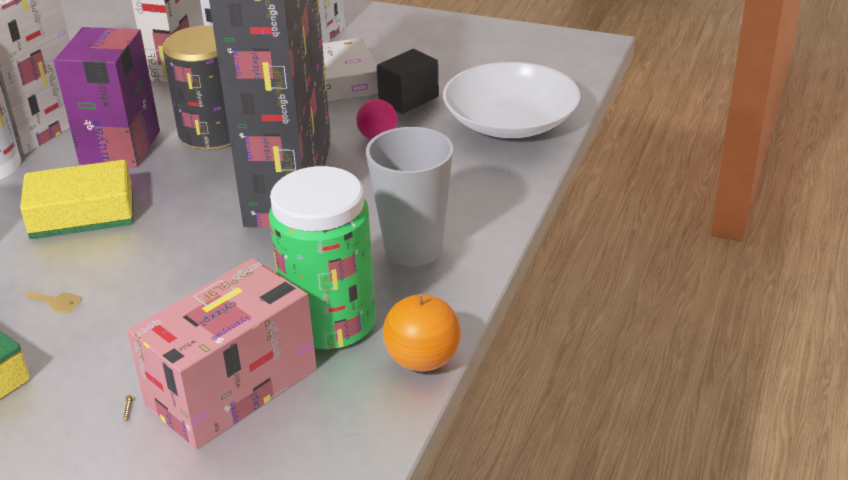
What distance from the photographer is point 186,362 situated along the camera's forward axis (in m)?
0.813

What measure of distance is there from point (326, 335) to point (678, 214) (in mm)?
1364

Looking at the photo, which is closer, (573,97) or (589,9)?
(573,97)

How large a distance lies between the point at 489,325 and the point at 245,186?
266 millimetres

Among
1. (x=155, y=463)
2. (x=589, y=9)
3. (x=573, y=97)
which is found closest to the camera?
(x=155, y=463)

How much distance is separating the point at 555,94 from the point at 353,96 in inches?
8.81

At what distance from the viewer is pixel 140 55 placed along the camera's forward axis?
1162 mm

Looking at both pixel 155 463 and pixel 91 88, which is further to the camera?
pixel 91 88

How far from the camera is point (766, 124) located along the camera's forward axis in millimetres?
2076

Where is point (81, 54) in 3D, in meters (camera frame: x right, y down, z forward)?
(-0.334, -0.181, 1.116)

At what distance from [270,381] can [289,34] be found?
295 millimetres

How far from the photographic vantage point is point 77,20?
146.0 centimetres

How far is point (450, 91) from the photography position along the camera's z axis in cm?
122.7

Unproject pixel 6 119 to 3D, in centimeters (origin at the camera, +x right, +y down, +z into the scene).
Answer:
(-42.0, -12.1, 115.0)

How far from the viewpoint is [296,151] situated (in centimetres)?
102.6

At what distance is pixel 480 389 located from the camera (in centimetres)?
179.4

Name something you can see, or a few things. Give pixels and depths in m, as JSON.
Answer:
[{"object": "cup", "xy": [411, 192], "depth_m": 0.967}, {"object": "jar", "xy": [326, 250], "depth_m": 0.872}]

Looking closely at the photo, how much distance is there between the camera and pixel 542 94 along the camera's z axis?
1249 millimetres
